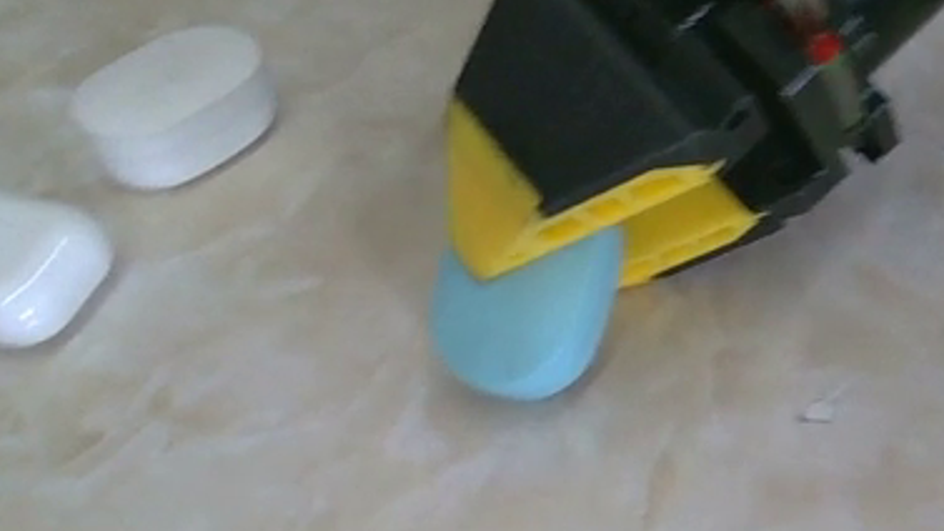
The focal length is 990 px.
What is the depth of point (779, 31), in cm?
19.5
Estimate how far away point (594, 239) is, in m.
0.229
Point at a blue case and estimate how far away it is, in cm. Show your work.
Location: (527, 324)
Endpoints: (430, 334), (609, 308)
Span in the image = sqrt((609 - 430)^2 + (334 - 308)^2) = 181 px
Physical span: about 4.4 cm
Distance = focal length * physical span / span in the image = 990 * 4.4 / 181 = 24.1 cm
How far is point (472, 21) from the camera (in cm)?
35.2
